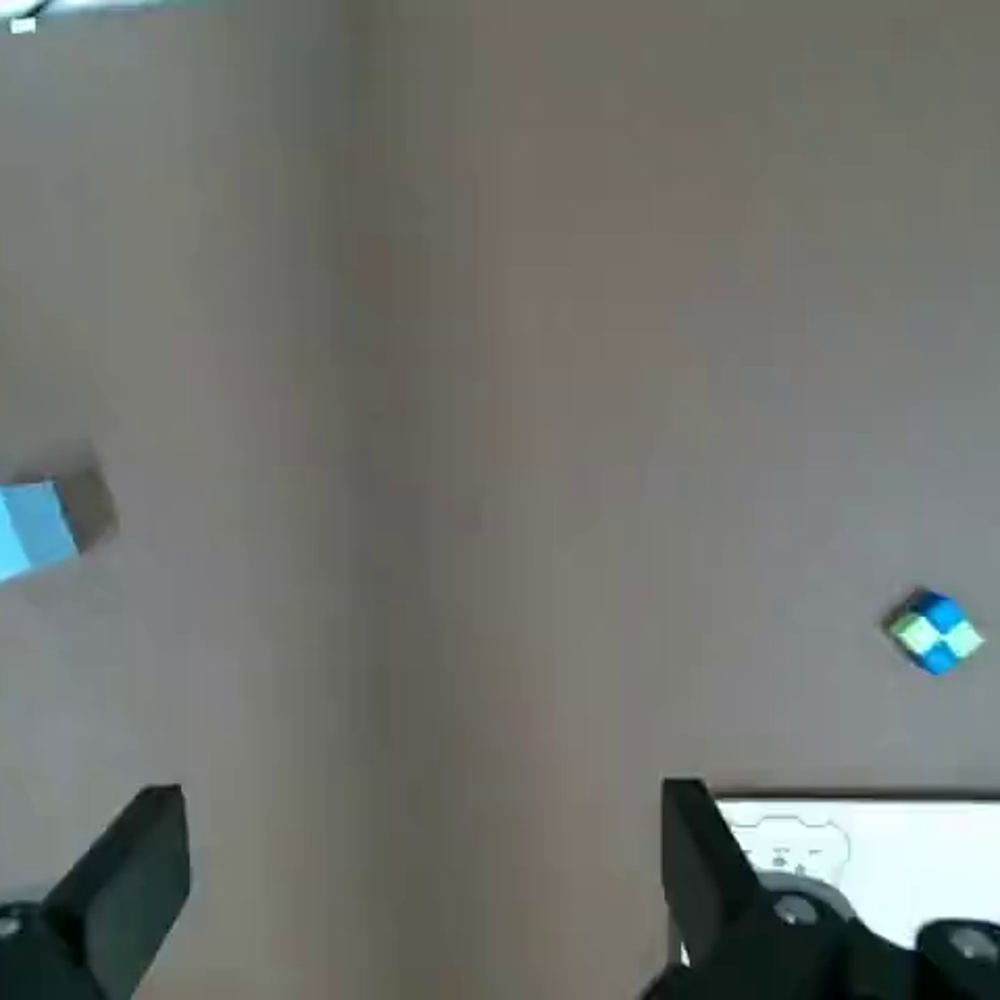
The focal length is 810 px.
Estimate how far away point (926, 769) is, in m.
0.574
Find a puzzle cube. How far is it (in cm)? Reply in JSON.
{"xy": [934, 632], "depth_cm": 54.6}
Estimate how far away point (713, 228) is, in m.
0.551
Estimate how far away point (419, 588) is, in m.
0.585
